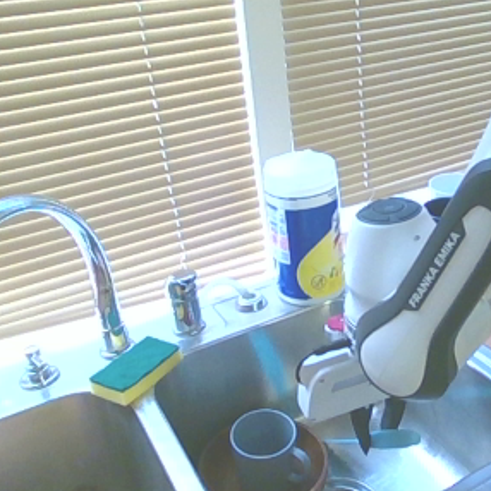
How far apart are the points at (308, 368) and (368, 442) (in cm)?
15.9
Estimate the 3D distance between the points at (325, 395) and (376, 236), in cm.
20.5
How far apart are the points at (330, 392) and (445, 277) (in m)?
0.275
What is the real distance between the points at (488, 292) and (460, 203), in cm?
15.6
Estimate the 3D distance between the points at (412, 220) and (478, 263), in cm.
15.3
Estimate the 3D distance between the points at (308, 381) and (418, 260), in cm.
25.7
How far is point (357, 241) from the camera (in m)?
0.681
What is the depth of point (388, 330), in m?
0.581
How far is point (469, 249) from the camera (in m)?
0.522
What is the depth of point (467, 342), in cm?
60.6
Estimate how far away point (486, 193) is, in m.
0.503
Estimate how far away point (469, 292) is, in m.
0.533
